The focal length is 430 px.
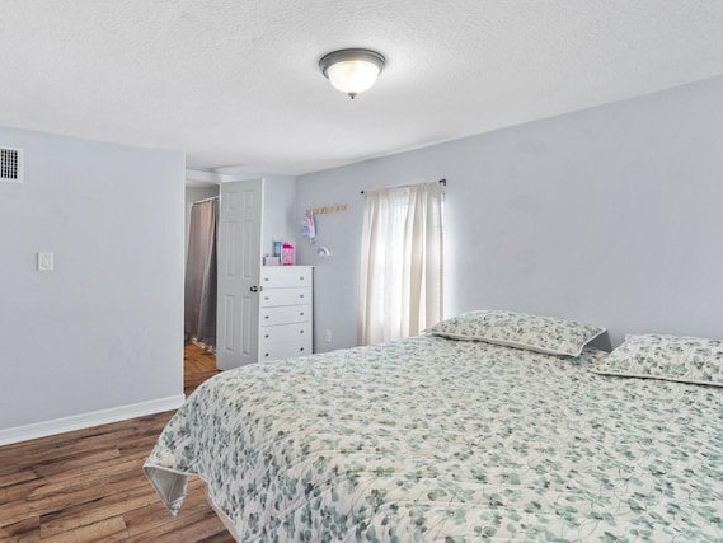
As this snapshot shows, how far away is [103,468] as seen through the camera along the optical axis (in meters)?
2.54

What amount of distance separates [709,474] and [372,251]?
303 centimetres

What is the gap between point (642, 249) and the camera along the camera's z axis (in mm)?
2363

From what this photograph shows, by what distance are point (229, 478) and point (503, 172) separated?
254cm

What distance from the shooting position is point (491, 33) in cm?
170

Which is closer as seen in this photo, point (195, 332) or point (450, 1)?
point (450, 1)

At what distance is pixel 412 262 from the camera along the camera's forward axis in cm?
353

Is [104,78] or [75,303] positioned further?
[75,303]

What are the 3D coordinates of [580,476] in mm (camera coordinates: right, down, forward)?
(542, 507, 1058)

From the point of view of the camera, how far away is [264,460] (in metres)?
1.33

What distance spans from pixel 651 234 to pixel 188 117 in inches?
111

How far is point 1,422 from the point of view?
2.87 meters

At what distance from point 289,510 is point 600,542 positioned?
2.56 feet

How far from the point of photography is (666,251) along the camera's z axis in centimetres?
227

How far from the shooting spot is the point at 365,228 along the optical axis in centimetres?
401

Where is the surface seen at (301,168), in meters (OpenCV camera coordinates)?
(-0.61, -1.06, 4.41)

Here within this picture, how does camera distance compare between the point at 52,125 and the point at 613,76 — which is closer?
the point at 613,76

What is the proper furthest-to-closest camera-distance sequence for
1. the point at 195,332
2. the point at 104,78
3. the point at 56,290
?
the point at 195,332, the point at 56,290, the point at 104,78

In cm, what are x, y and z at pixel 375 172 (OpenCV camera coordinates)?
(13, -92, 397)

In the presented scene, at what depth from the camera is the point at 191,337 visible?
584 cm

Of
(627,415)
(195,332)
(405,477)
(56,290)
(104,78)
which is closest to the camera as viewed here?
(405,477)

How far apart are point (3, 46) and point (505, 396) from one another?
249cm

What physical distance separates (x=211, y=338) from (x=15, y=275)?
2722mm
